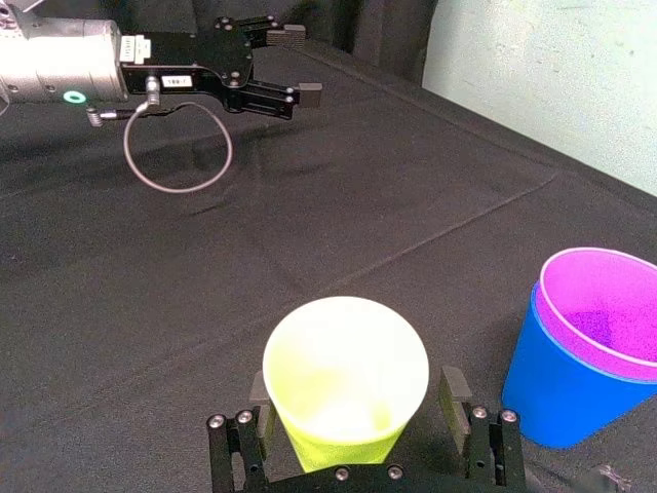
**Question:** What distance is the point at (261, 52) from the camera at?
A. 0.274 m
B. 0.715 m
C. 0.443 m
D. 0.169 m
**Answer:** B.

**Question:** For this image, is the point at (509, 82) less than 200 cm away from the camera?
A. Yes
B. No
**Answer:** A.

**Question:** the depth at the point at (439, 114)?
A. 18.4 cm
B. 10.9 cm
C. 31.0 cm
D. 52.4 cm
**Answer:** D.

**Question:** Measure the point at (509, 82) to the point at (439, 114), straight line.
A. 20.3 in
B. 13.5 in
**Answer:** B.

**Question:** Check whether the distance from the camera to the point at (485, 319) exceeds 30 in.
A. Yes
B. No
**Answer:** B.

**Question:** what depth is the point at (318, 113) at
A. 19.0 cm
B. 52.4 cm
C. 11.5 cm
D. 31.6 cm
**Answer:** B.

